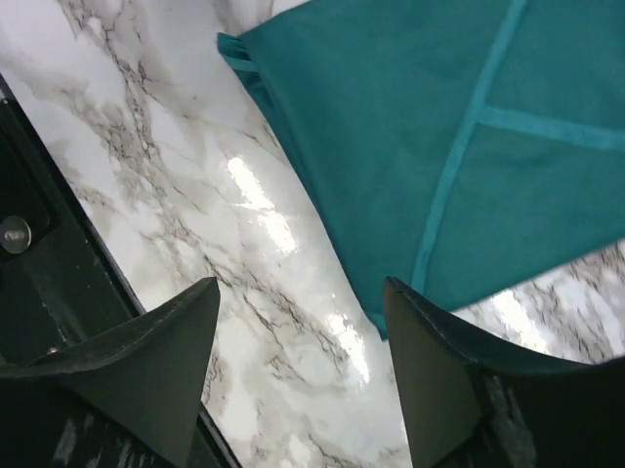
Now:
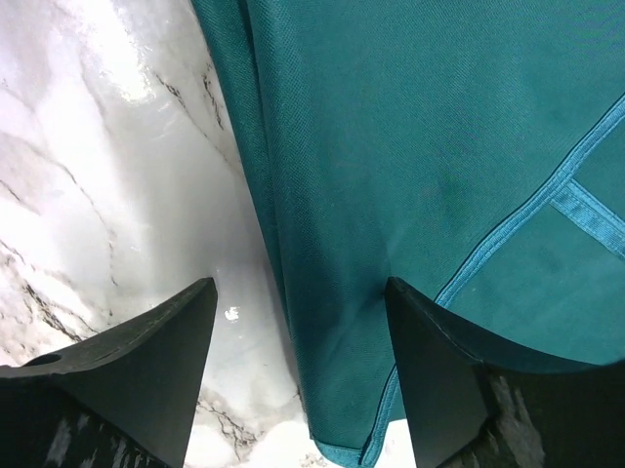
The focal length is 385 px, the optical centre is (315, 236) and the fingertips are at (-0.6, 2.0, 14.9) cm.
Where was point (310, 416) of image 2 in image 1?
[353, 289]
